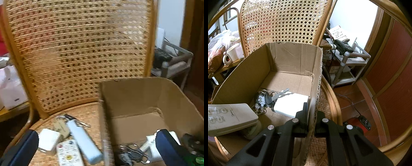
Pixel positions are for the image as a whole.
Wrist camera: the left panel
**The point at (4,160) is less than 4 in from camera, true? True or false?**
true

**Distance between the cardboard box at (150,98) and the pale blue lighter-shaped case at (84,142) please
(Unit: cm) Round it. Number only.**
18

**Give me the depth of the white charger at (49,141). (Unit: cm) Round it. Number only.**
26

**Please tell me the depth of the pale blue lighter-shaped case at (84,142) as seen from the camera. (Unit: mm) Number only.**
259

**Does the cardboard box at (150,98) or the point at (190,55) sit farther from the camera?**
point at (190,55)

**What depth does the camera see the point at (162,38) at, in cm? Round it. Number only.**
87

